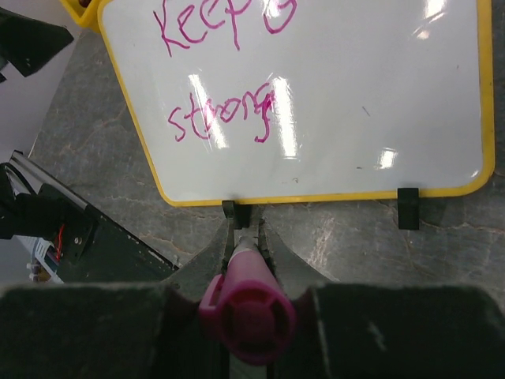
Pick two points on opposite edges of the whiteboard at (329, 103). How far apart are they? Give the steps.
Actual span ≈ 30.2 cm
Edge pixels: (128, 103), (491, 103)
Span in pixels = 491 - 128 = 363 px
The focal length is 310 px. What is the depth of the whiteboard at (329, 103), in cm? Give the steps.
Distance = focal length * actual span / span in pixels = 310 * 30.2 / 363 = 25.8 cm
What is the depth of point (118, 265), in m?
0.40
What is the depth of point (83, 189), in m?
0.49
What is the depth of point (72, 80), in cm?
61.0
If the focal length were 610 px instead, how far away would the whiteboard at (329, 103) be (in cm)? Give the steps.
Distance = focal length * actual span / span in pixels = 610 * 30.2 / 363 = 50.7 cm
